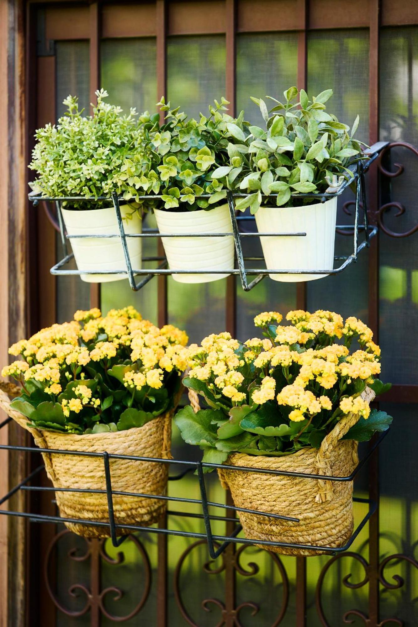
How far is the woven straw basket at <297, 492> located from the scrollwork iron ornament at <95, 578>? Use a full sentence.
The direct distance between the woven straw basket at <297, 492> and the scrollwork iron ornament at <95, 578> works out to 0.48 metres.

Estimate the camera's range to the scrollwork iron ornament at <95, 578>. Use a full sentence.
From the viewpoint of this photo, the scrollwork iron ornament at <95, 578> is 1.68 metres away.

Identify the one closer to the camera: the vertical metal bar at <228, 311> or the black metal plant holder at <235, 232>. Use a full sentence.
Of the vertical metal bar at <228, 311> and the black metal plant holder at <235, 232>, the camera is closer to the black metal plant holder.

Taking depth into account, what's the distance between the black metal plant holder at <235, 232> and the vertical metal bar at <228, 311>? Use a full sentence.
The distance from the black metal plant holder at <235, 232> to the vertical metal bar at <228, 311> is 0.27 metres.

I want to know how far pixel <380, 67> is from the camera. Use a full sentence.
Relative to the camera, pixel <380, 67> sits at a depth of 1.58 metres.

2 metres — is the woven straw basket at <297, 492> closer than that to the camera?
yes

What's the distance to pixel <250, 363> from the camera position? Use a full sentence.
From the viewpoint of this photo, pixel <250, 363> is 1.40 metres away.

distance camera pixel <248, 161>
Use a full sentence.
Looking through the camera, pixel <248, 161> is about 1.38 metres away.

